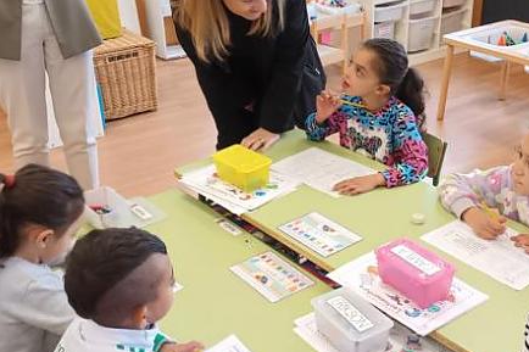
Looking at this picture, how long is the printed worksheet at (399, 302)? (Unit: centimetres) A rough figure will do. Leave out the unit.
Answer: 31
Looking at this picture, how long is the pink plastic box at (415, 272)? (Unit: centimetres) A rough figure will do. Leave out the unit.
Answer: 17
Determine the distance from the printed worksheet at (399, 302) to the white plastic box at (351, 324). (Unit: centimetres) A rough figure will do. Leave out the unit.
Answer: 14
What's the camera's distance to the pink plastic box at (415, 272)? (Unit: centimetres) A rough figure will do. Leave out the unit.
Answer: 178
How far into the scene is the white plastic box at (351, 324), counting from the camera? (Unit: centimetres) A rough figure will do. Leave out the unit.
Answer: 171
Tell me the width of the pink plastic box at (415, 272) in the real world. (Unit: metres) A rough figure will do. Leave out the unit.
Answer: 0.10
